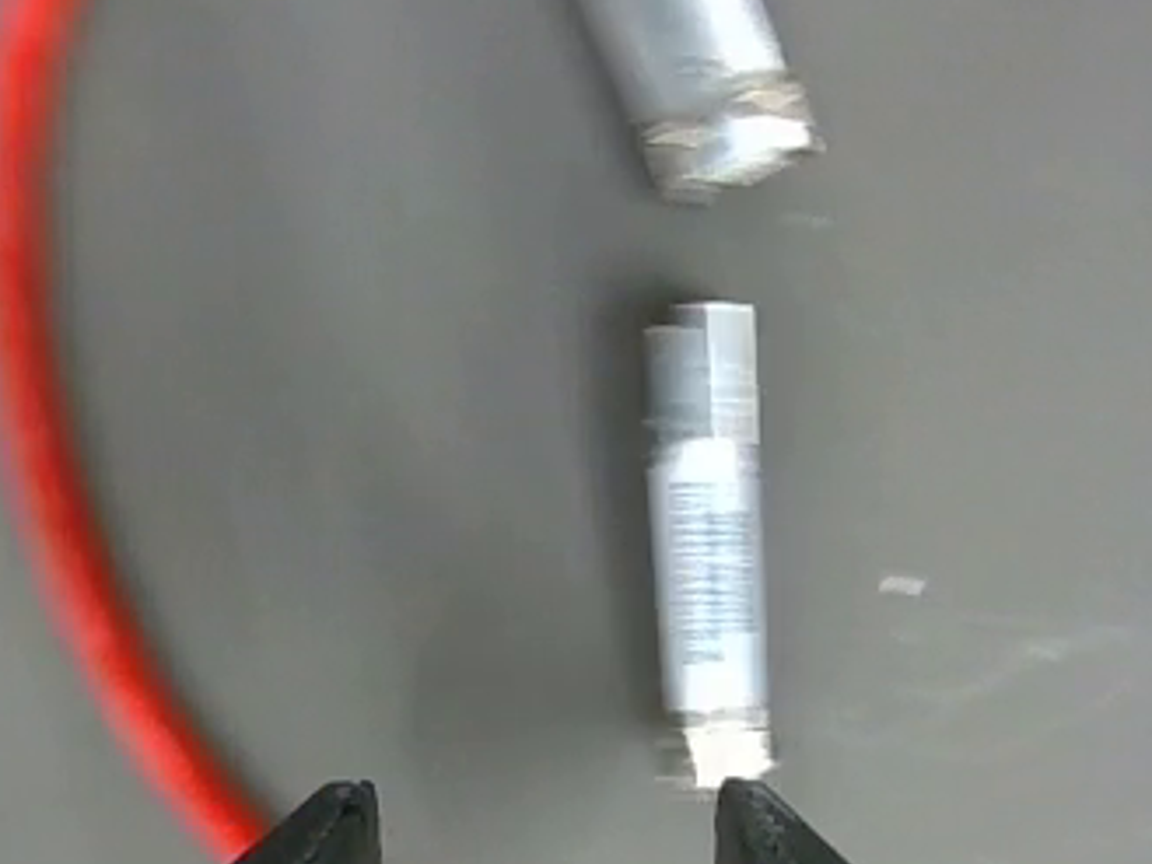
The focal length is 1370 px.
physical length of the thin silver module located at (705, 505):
6 cm
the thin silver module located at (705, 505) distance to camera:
15 cm
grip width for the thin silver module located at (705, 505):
1 cm
